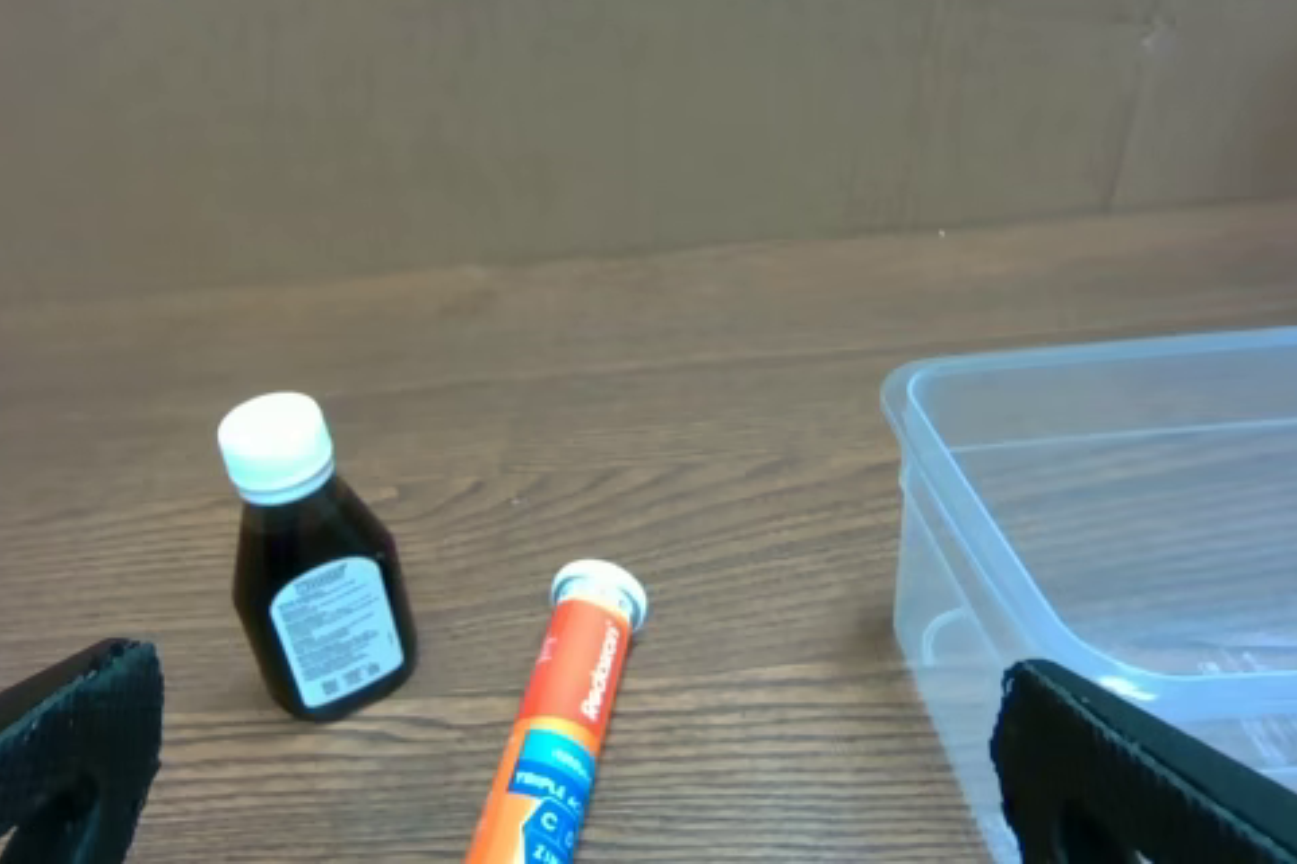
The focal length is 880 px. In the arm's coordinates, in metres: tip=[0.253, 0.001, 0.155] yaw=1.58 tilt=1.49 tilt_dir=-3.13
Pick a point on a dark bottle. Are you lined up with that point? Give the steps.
Dark bottle: pixel (318, 582)
Spot straight below the gripper: below the image
Error right in the image ≈ -0.085 m
Error up in the image ≈ 0.134 m
Image right, in the arm's axes = (cos(yaw), sin(yaw)) = (cos(1.58), sin(1.58)) = (-0.009, 1.000)
Image up, in the arm's axes = (-sin(yaw), cos(yaw)) = (-1.000, -0.009)
Move = error right * image right + error up * image up = -0.085 * (-0.009, 1.000) + 0.134 * (-1.000, -0.009) = (-0.133, -0.086) m
Goal = tip + move = (0.253, 0.001) + (-0.133, -0.086) = (0.120, -0.085) m
Length of the move = sqrt((-0.133)^2 + (-0.086)^2) = 0.158 m
Lined up (within 0.02 m)? 0.158 >= 0.02, so no
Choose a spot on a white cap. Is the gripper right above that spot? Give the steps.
White cap: pixel (278, 448)
Spot straight below the gripper: below the image
Error right in the image ≈ -0.089 m
Error up in the image ≈ 0.142 m
Image right, in the arm's axes = (cos(yaw), sin(yaw)) = (cos(1.58), sin(1.58)) = (-0.009, 1.000)
Image up, in the arm's axes = (-sin(yaw), cos(yaw)) = (-1.000, -0.009)
Move = error right * image right + error up * image up = -0.089 * (-0.009, 1.000) + 0.142 * (-1.000, -0.009) = (-0.141, -0.090) m
Goal = tip + move = (0.253, 0.001) + (-0.141, -0.090) = (0.112, -0.089) m
Length of the move = sqrt((-0.141)^2 + (-0.090)^2) = 0.167 m
Lined up (within 0.02 m)? 0.167 >= 0.02, so no
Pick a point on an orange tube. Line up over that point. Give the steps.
Orange tube: pixel (547, 773)
Spot straight below the gripper: below the image
Error right in the image ≈ -0.016 m
Error up in the image ≈ 0.087 m
Image right, in the arm's axes = (cos(yaw), sin(yaw)) = (cos(1.58), sin(1.58)) = (-0.009, 1.000)
Image up, in the arm's axes = (-sin(yaw), cos(yaw)) = (-1.000, -0.009)
Move = error right * image right + error up * image up = -0.016 * (-0.009, 1.000) + 0.087 * (-1.000, -0.009) = (-0.087, -0.017) m
Goal = tip + move = (0.253, 0.001) + (-0.087, -0.017) = (0.166, -0.016) m
Length of the move = sqrt((-0.087)^2 + (-0.017)^2) = 0.089 m
Lined up before moving (within 0.02 m)? 0.089 >= 0.02, so no
